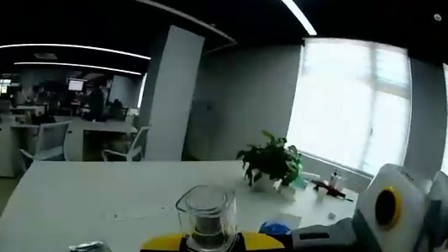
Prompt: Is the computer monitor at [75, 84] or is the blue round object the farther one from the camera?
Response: the computer monitor

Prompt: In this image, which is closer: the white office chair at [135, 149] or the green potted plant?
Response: the green potted plant

